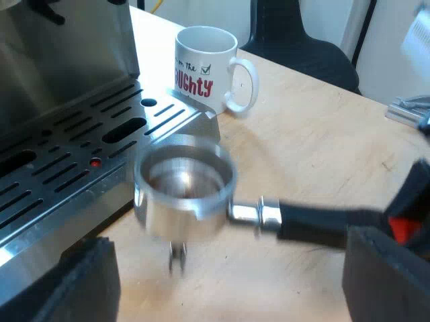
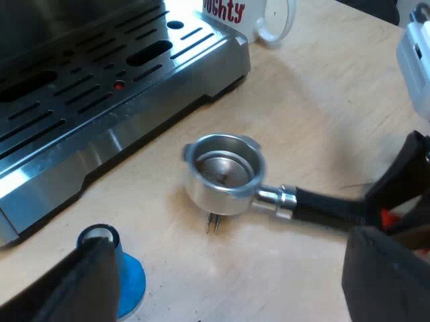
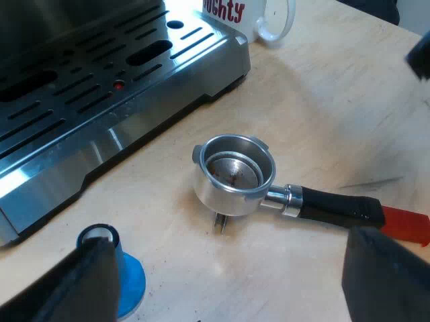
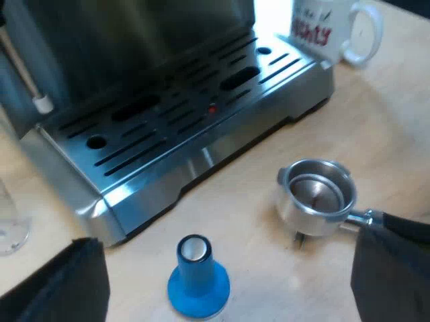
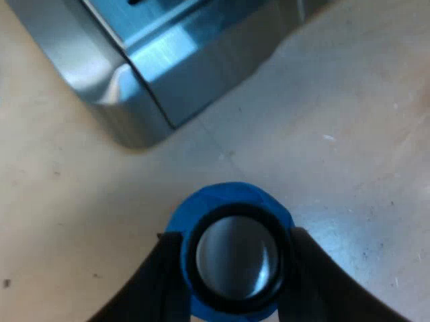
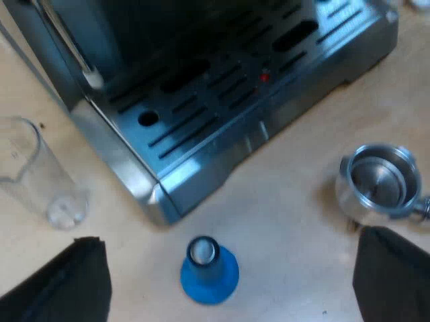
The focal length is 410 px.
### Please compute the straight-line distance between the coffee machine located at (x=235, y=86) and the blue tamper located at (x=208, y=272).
17.4 centimeters

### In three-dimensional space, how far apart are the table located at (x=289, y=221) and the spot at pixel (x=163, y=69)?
18.8 centimeters

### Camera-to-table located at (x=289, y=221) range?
37.8 centimeters

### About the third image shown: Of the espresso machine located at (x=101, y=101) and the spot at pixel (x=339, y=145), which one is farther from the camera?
The spot at pixel (x=339, y=145)

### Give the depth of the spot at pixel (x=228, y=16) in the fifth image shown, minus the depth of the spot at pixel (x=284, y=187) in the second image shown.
-17.8 centimeters

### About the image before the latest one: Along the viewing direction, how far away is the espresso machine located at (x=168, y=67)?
15.2 centimeters

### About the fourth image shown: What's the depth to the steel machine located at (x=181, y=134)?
38.1 centimeters

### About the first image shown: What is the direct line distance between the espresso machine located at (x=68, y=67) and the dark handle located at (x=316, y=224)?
31.3 centimeters

